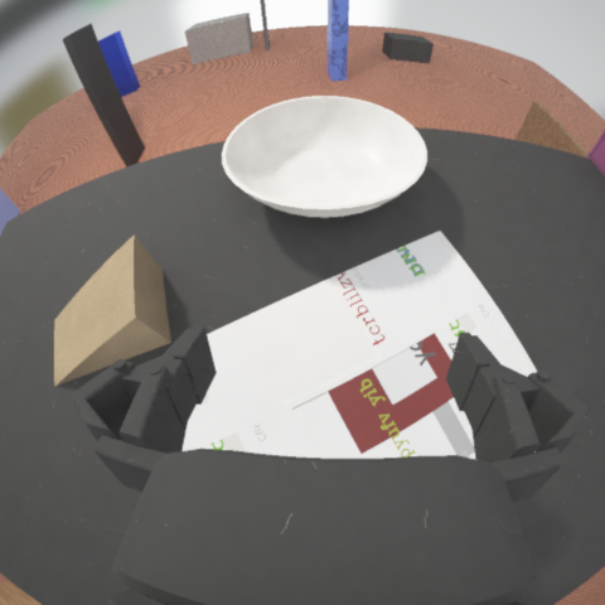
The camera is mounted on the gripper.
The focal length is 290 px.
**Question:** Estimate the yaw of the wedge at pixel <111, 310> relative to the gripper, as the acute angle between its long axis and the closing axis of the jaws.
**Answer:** 23 degrees.

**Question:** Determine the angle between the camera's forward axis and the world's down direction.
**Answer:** 25 degrees.

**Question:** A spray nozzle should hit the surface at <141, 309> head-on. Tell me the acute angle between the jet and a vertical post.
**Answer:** 89 degrees.

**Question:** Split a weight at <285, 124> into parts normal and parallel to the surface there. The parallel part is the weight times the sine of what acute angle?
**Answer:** 53 degrees.

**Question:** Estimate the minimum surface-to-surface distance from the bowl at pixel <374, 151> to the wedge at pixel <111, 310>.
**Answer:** 8cm.

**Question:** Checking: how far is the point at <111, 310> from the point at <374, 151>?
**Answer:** 27cm.

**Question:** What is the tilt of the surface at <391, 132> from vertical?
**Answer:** 33 degrees.

